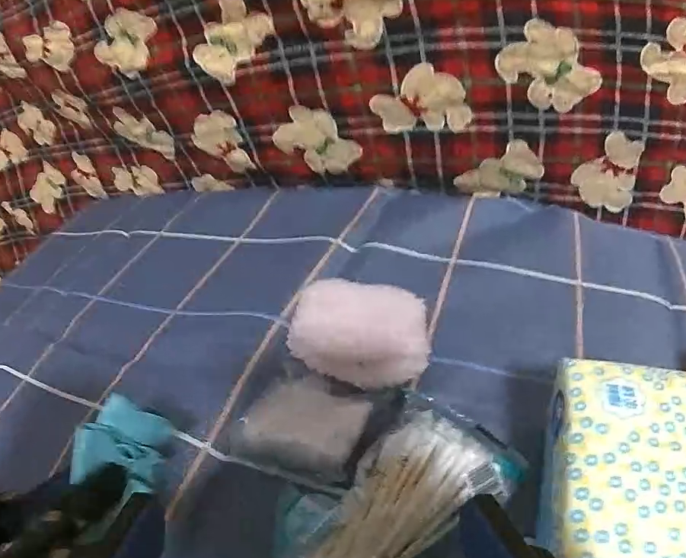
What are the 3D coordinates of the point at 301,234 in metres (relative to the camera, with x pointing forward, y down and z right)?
(0.371, -0.036, -0.032)

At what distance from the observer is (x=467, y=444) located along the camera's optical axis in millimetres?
178

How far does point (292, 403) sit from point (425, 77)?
25.4 cm

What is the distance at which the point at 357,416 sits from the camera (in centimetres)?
20.2

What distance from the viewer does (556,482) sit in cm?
14.1

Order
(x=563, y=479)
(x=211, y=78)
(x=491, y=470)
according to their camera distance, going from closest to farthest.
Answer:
1. (x=563, y=479)
2. (x=491, y=470)
3. (x=211, y=78)

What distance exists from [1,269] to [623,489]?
0.898 meters

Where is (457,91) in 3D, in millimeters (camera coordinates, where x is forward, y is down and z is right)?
(326, -143, 85)

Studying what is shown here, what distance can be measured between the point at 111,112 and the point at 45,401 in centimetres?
31.3

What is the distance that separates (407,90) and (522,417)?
247 millimetres

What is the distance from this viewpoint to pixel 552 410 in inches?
7.06

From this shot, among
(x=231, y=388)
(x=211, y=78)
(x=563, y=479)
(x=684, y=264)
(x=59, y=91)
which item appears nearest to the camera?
(x=563, y=479)

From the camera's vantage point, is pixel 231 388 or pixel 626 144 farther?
pixel 626 144

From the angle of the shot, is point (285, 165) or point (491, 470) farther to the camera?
point (285, 165)

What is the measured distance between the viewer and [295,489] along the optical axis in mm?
195

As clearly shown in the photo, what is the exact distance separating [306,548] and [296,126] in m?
0.332

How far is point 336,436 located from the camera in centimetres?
19.1

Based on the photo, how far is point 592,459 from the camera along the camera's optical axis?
134 mm

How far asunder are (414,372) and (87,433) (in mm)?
153

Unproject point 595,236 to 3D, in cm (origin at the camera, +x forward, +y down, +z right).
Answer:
(32.8, -4.1, 19.6)

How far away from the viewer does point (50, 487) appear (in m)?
0.153

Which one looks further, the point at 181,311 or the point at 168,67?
the point at 168,67

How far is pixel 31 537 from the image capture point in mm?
114
